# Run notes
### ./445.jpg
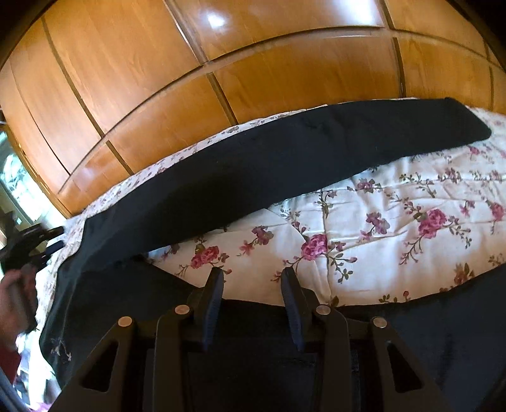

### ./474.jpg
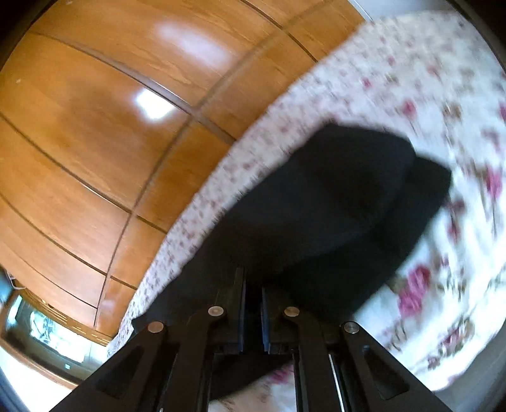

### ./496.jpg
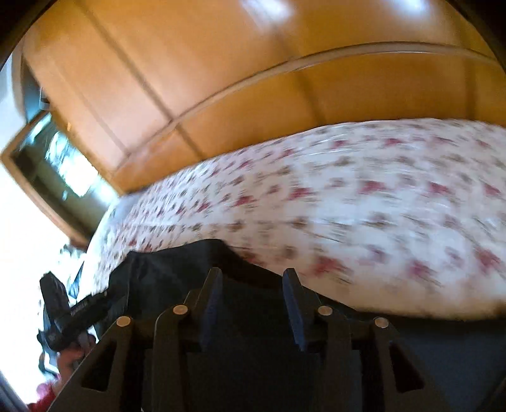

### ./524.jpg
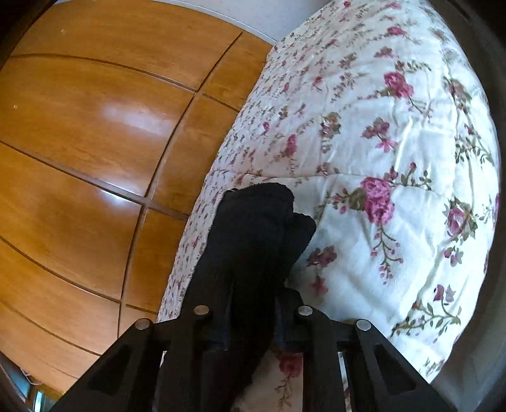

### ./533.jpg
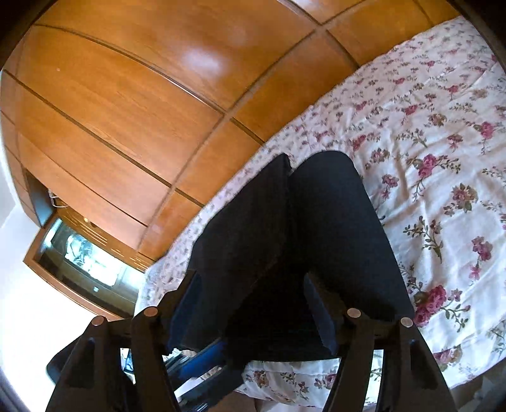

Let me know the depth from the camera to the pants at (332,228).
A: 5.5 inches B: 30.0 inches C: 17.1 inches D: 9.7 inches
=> A
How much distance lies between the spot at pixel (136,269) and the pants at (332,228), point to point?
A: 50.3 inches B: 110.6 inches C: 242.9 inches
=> B
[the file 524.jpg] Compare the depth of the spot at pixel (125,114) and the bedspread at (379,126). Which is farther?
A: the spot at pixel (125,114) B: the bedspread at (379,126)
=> A
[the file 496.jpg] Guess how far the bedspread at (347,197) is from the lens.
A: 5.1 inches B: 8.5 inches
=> B
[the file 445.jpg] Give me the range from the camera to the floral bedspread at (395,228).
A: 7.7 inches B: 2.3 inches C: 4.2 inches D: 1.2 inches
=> C
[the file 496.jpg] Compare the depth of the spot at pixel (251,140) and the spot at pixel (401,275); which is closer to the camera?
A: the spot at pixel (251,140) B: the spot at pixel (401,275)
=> B
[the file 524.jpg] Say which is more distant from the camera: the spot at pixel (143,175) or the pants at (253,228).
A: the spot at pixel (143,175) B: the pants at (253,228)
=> A
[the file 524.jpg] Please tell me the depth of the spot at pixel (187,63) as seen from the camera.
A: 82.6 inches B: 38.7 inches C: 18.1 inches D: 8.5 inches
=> C
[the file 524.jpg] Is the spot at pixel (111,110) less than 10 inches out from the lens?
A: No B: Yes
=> A
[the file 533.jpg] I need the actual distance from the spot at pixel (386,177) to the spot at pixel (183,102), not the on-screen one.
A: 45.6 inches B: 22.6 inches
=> B
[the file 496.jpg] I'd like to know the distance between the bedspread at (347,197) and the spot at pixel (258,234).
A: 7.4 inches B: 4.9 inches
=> B
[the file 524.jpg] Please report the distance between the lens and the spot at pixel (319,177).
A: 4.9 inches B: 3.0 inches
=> A
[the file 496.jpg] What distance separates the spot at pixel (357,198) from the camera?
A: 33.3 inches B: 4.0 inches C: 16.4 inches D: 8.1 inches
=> D
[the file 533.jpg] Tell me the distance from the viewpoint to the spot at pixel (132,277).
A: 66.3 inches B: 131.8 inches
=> B
